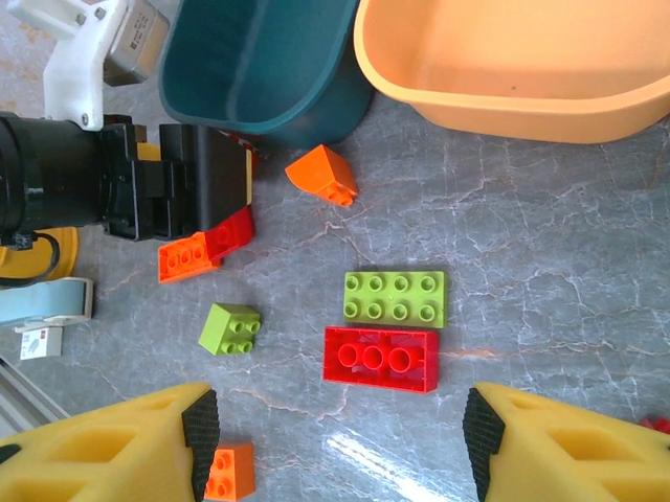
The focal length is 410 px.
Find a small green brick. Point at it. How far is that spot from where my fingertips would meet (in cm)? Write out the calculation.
Where the fingertips would meet: pixel (340, 401), depth: about 9.3 cm
Small green brick: pixel (230, 328), depth: about 27.8 cm
Forward = object depth - fingertip depth = 27.8 - 9.3 = 18.5 cm
Right of the fingertips: about -7.4 cm
Down from the fingertips: about 2.0 cm
Distance = sqrt(forward^2 + right^2 + down^2) = sqrt(18.5^2 + (-7.4)^2 + 2.0^2) = 20.0 cm
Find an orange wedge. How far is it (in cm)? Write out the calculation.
Pixel: (322, 173)
Opposite edges: (299, 159), (355, 196)
Apparent span = sqrt((355 - 299)^2 + (196 - 159)^2) = 67 px
True span: about 4.4 cm
Distance = focal length * true span / apparent span = 410 * 4.4 / 67 = 26.9 cm
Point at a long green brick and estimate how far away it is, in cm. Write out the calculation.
Pixel: (395, 298)
Opposite edges: (343, 299), (446, 299)
Apparent span = 446 - 343 = 103 px
True span: about 6.4 cm
Distance = focal length * true span / apparent span = 410 * 6.4 / 103 = 25.5 cm
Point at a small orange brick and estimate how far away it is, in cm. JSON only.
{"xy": [228, 473], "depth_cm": 27.1}
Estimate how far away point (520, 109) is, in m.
0.17
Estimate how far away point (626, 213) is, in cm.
19.6
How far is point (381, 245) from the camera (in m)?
0.26
